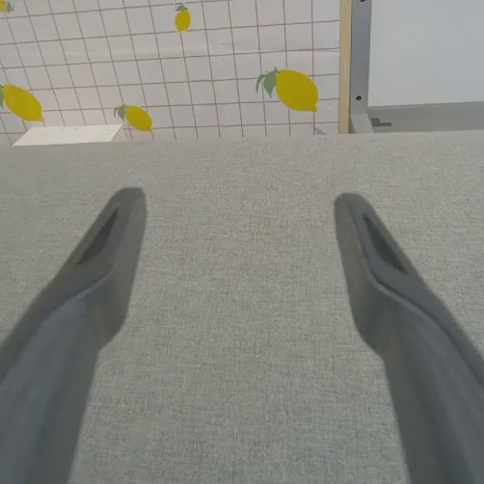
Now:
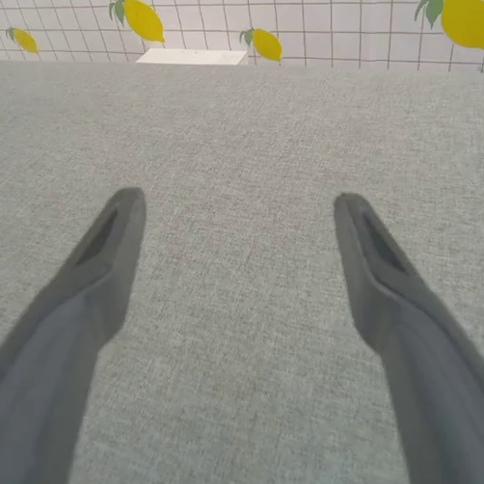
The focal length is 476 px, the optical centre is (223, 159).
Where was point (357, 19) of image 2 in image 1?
[211, 93]
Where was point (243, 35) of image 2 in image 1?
[117, 111]
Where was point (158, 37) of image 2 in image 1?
[38, 117]
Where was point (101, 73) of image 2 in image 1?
out of view
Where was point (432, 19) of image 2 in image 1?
[270, 91]
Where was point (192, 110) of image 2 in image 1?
[59, 178]
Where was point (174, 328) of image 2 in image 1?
hidden
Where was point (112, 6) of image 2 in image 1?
out of view
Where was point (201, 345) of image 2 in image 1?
hidden
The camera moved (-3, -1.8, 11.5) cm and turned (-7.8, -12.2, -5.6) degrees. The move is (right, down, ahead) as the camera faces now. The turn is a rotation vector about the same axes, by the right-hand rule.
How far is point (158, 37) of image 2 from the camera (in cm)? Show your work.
Match in image 1: (38, 117)
Lens distortion: small
With the camera's turn undone = (38, 117) rotated by (7.8, 12.2, 5.6) degrees = (152, 42)
Parallax in x = 152 - 158 = -6 px, too small to triangulate
Estimated depth: about 96.5 cm
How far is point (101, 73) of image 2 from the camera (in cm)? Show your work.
Match in image 1: out of view, so can't triangulate
Estimated depth: about 38.7 cm
